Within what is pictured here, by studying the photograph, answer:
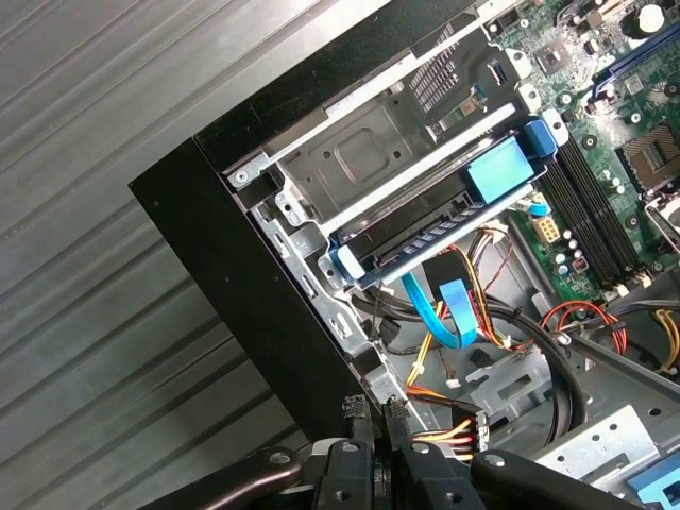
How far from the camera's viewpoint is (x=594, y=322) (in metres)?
0.338

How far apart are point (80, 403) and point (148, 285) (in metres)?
0.127

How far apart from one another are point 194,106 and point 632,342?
431 mm

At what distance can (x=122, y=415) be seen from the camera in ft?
1.235

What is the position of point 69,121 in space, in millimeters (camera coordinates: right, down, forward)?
(-224, -115, 344)

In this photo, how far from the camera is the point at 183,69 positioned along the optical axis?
342 mm

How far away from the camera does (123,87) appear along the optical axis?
34.2cm

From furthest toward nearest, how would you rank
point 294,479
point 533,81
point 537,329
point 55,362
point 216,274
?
1. point 55,362
2. point 533,81
3. point 537,329
4. point 216,274
5. point 294,479

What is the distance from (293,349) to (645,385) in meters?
0.224

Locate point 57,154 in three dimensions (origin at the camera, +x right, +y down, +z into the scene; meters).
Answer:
(-0.236, -0.088, 0.347)

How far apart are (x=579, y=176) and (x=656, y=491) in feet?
0.736

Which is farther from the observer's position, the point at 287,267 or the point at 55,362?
the point at 55,362

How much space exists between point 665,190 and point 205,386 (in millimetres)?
426

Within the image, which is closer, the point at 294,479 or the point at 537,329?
the point at 294,479

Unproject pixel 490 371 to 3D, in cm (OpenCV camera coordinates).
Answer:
(11.3, 8.4, 31.5)

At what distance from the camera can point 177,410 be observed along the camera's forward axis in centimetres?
37.7

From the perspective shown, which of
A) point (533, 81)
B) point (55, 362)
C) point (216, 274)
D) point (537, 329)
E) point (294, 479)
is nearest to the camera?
point (294, 479)

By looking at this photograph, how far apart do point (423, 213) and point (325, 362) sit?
84 mm

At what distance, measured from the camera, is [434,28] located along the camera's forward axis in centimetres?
17.3

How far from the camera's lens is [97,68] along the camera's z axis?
340 mm

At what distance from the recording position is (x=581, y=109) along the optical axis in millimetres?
334

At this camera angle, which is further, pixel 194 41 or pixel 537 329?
pixel 194 41

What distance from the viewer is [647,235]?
13.69 inches
